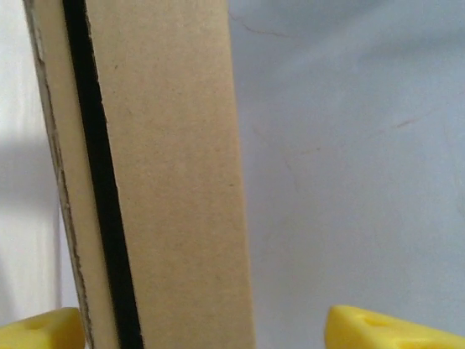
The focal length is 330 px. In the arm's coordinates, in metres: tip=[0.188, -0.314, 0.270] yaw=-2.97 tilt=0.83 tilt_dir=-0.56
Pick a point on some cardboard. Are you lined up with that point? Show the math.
Cardboard: at (205, 235)
Going straight down, the gripper lands at: (389, 253)
Error right in the image ≈ 0.018 m, ignoring height (the point only appears left of the landing spot because of the viewpoint)
Error up in the image ≈ 0.026 m
Image right, in the arm's axes = (cos(yaw), sin(yaw)) = (cos(-2.97), sin(-2.97)) = (-0.985, -0.171)
Image up, in the arm's axes = (-sin(yaw), cos(yaw)) = (0.171, -0.985)
Move = error right * image right + error up * image up = 0.018 * (-0.985, -0.171) + 0.026 * (0.171, -0.985) = (-0.013, -0.029) m
Goal = tip + move = (0.188, -0.314) + (-0.013, -0.029) = (0.175, -0.343) m
Distance to move = sqrt((-0.013)^2 + (-0.029)^2) = 0.032 m
Lined up (within 0.02 m)? 0.032 >= 0.02, so no
